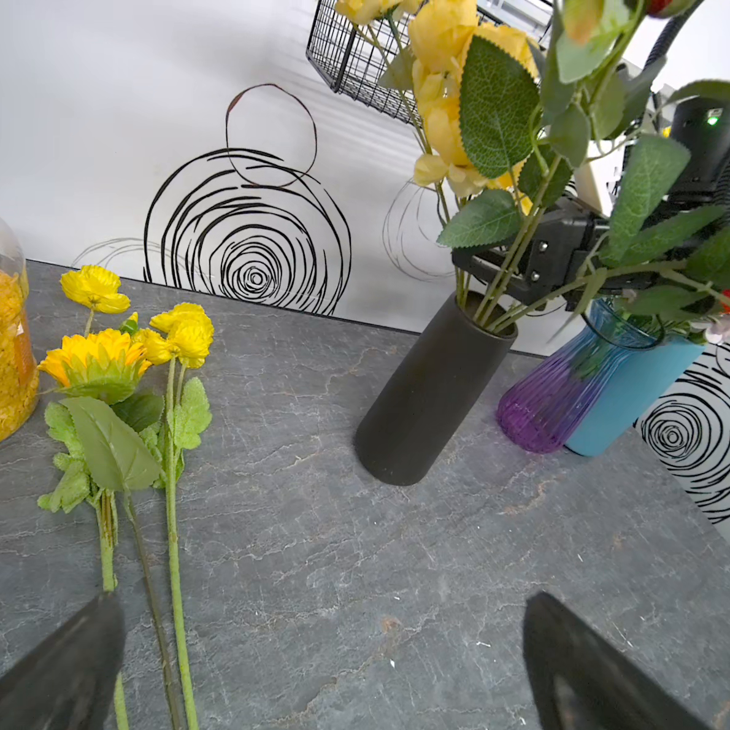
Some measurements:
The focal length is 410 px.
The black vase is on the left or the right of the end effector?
Right, I think.
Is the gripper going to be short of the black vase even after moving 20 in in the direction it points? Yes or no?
No.
